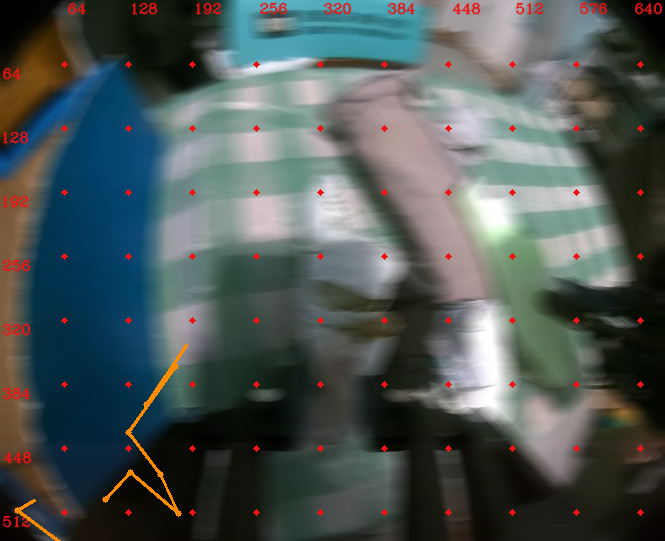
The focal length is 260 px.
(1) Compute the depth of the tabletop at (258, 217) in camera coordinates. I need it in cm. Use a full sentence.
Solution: Relative to the camera, the tabletop at (258, 217) sits at a depth of 16.2 cm.
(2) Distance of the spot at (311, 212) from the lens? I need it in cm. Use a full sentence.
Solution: In this image, the depth of the spot at (311, 212) is roughly 13.8 cm.
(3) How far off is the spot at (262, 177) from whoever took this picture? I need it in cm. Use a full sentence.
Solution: Seen from the camera, the spot at (262, 177) lies at a depth of 17.0 cm.
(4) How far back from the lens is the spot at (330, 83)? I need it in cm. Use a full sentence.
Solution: From the lens, the spot at (330, 83) is about 19.2 cm away.
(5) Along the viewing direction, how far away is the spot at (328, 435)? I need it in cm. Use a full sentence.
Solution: The range from the camera to the spot at (328, 435) is 9.0 cm.
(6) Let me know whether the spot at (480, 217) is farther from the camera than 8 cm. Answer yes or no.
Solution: Yes
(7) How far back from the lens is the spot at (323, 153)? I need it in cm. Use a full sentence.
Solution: The range from the camera to the spot at (323, 153) is 18.3 cm.
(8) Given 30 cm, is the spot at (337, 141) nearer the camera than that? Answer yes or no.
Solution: Yes
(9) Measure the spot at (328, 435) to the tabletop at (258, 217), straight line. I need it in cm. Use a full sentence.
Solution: Between the spot at (328, 435) and the tabletop at (258, 217), the distance is 13.6 cm.
